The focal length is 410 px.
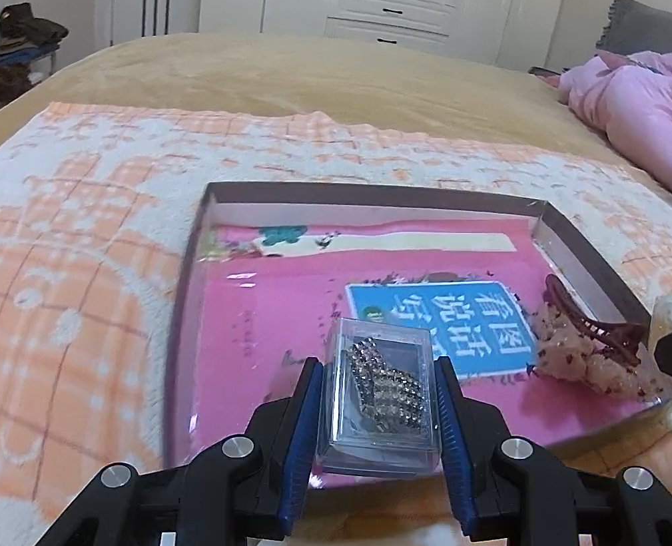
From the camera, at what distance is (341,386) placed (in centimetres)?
10.6

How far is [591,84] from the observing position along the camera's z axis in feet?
2.90

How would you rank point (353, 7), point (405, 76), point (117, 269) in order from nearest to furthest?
point (117, 269) < point (405, 76) < point (353, 7)

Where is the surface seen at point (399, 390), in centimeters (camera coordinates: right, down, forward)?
(1.7, 3.2, 10.7)

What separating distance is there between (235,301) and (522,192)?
0.34 metres

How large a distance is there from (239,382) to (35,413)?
4.65 inches

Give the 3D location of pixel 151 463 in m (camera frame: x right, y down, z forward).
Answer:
(-0.089, 0.089, 0.164)

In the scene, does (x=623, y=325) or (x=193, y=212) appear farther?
(x=193, y=212)

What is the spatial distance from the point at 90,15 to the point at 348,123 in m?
3.07

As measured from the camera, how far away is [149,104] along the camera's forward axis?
544 millimetres

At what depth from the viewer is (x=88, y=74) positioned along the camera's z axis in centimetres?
72.1

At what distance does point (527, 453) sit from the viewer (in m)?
0.07

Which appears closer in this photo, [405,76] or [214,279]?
[214,279]

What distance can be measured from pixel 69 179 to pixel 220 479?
39.6 centimetres

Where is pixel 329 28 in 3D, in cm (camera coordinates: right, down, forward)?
(-7.2, -151.4, 222.5)

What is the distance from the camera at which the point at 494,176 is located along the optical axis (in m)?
0.45

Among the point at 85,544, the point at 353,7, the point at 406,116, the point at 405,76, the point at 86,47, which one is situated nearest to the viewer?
the point at 85,544

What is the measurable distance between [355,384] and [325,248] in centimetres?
20.5

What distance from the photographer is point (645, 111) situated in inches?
25.52

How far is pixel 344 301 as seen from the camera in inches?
10.30

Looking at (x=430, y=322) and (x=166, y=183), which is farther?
(x=166, y=183)

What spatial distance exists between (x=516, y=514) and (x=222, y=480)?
53mm

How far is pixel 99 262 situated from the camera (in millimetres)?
258
